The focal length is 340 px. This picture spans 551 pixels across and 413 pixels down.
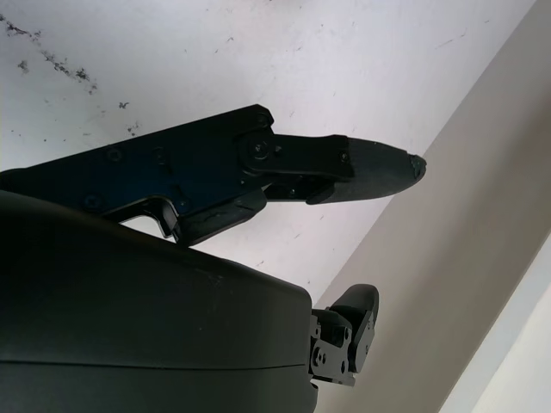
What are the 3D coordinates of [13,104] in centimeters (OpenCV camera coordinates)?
(-14.6, -5.6, 18.2)

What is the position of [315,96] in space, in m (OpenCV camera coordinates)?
(0.035, -0.120, 0.366)

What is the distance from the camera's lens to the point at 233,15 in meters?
0.252

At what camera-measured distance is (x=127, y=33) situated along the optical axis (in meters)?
0.206

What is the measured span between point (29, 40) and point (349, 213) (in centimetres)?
46.9

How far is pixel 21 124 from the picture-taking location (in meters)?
0.189

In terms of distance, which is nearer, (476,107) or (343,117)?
(343,117)

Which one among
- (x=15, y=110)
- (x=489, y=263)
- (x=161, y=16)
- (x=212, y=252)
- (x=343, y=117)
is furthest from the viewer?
(x=489, y=263)

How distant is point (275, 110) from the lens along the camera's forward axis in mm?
331

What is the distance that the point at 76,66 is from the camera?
19.5 centimetres

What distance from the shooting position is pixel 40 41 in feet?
0.585

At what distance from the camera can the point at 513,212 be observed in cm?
68.2

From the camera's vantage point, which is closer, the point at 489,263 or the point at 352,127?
the point at 352,127

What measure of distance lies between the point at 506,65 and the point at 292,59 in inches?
25.37

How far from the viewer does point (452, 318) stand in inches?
25.55

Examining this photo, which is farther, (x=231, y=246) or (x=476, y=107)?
(x=476, y=107)

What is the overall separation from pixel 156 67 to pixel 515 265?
0.724m

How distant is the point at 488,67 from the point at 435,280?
471 mm

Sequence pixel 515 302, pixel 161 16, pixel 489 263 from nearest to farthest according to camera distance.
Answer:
pixel 161 16
pixel 515 302
pixel 489 263

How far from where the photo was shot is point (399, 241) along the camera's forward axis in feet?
2.203

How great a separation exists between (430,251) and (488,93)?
0.362m

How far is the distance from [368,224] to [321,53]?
1.279ft

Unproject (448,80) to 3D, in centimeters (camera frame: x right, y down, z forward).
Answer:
(30.3, -23.2, 61.2)
